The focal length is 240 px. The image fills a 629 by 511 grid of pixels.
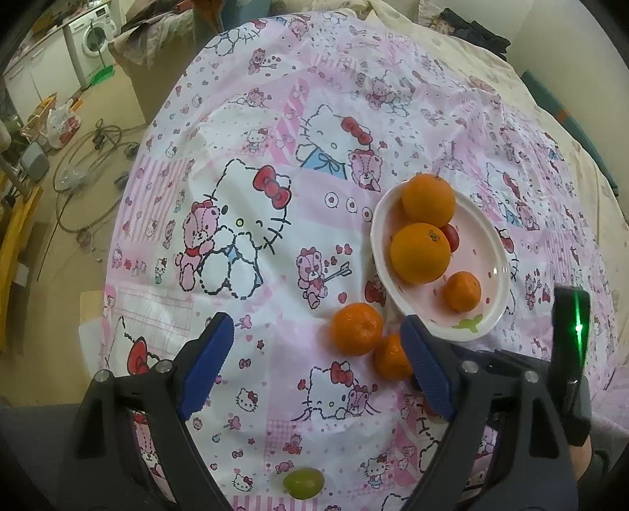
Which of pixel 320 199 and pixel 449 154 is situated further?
pixel 449 154

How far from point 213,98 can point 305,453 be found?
1.349 ft

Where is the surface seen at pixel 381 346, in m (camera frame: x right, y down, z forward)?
(0.056, 0.081, 0.190)

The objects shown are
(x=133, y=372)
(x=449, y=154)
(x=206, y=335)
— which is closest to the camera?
(x=206, y=335)

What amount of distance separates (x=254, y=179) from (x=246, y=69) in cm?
22.2

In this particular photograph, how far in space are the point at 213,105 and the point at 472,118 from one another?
47.6cm

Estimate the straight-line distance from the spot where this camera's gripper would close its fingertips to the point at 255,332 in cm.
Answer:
7.0

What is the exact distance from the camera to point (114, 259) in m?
0.200

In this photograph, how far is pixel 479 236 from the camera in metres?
0.272

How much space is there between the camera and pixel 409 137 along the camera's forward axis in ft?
1.046

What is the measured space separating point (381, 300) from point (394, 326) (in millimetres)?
28

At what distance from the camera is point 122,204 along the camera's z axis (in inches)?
8.11

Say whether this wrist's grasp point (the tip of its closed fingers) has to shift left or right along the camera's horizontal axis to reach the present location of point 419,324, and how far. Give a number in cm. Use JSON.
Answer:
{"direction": "right", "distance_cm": 4.7}

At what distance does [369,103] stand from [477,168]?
0.724 feet

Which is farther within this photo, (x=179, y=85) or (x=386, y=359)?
(x=179, y=85)

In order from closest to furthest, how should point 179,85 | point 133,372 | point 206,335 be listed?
point 206,335 < point 133,372 < point 179,85

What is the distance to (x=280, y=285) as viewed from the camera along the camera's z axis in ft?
0.662

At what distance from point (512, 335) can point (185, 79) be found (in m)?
0.544

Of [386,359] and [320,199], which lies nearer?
[386,359]

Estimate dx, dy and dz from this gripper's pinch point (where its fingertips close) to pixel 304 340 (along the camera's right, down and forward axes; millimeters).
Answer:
(-9, 36, 57)

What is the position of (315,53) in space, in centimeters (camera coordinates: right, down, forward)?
(-0.2, -37.5, 34.5)

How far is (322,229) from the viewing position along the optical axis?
0.746ft

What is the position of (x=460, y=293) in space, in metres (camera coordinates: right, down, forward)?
(0.148, 0.042, 0.215)

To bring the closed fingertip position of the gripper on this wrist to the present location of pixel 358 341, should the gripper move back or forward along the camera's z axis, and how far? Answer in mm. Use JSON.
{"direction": "forward", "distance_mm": 45}

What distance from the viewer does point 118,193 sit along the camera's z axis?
2.342ft

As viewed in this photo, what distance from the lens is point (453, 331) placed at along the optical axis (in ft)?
0.663

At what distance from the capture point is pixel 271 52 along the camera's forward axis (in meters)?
0.296
